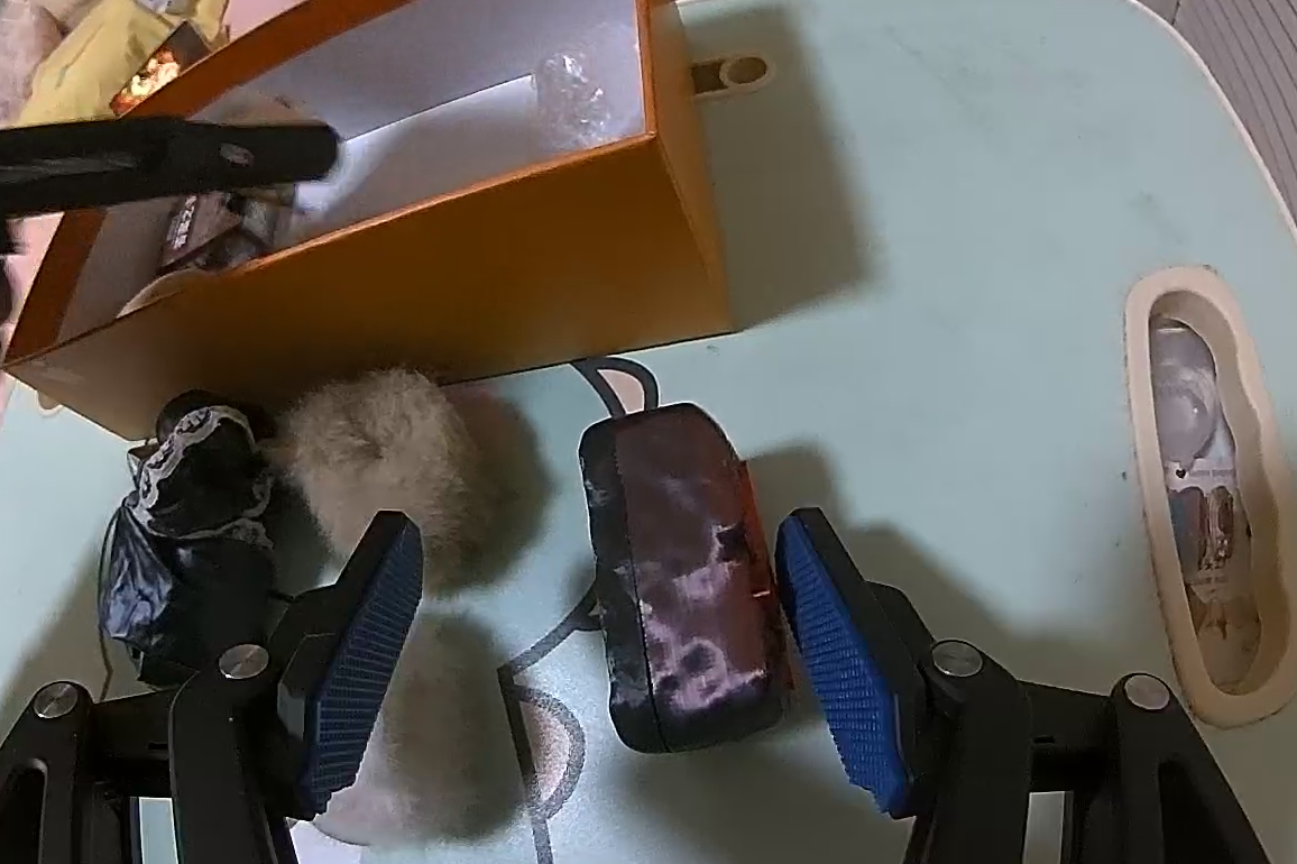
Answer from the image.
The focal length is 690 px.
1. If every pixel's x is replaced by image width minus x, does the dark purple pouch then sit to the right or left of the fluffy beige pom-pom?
Left
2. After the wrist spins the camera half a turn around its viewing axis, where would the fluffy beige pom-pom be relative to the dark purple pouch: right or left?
Right
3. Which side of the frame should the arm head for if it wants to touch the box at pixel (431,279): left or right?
Left
